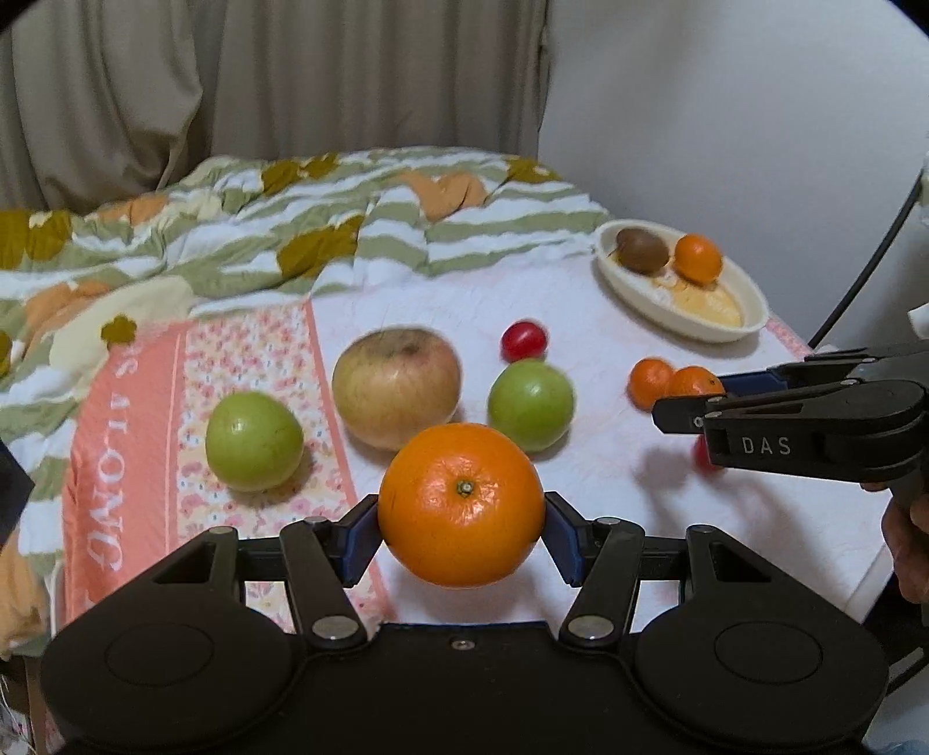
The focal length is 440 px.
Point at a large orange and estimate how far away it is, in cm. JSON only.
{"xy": [459, 499], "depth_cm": 12.4}
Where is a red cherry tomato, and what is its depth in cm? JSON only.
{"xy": [524, 339], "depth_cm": 30.2}
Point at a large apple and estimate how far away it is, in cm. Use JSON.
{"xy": [530, 405], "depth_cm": 23.7}
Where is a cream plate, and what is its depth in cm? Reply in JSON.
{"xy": [637, 289], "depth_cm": 34.0}
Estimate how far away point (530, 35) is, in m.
1.022
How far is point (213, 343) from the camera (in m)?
0.297
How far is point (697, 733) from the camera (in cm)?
3.6
